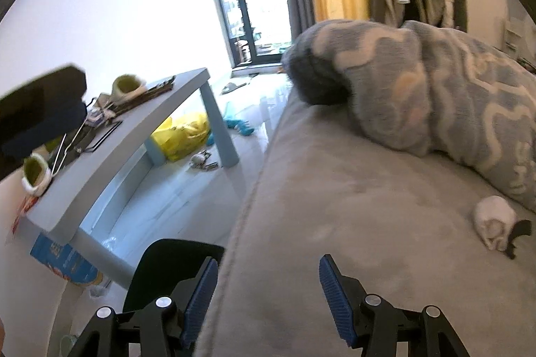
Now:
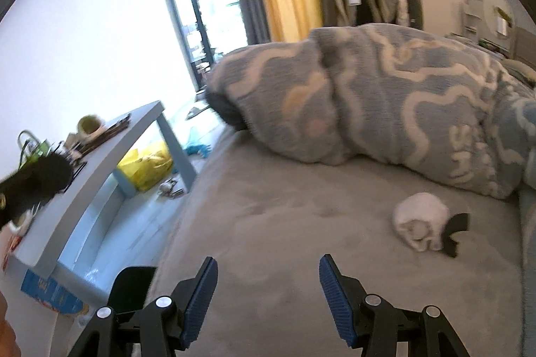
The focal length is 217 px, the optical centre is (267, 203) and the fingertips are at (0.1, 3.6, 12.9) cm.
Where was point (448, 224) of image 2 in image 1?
[514, 228]
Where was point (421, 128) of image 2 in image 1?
[497, 137]
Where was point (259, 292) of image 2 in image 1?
[376, 276]
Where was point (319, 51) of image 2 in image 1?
[419, 43]
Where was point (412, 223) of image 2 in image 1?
[491, 222]
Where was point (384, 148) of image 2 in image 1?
[467, 148]
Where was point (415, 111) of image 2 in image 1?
[493, 121]
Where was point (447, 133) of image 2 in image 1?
[514, 146]
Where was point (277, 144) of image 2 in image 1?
[373, 124]
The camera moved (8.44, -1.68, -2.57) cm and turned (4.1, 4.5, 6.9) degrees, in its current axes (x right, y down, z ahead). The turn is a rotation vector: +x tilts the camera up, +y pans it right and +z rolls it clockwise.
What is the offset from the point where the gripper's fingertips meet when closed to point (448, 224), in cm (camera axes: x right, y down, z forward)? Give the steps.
Same point in image 1: (514, 228)
Lens distortion: too large to triangulate
Depth by eye ≈ 15.6 cm
Right of the camera ≈ 17.7 cm
Down from the camera ≈ 2.1 cm
Offset = (right, down, depth) - fingertips = (17.7, 2.1, 15.6) - (0.1, 3.6, 12.9) = (17.6, -1.5, 2.7) cm
Would the fingertips close on that exact spot? no
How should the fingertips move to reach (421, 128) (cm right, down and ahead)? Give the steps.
Same point in image 1: (497, 137)
Lens distortion: too large to triangulate
Depth by eye ≈ 19.5 cm
Right of the camera ≈ 18.0 cm
Down from the camera ≈ -8.7 cm
Offset = (right, down, depth) - fingertips = (18.0, -8.7, 19.5) - (0.1, 3.6, 12.9) = (17.9, -12.3, 6.6) cm
Would the fingertips close on that exact spot? no
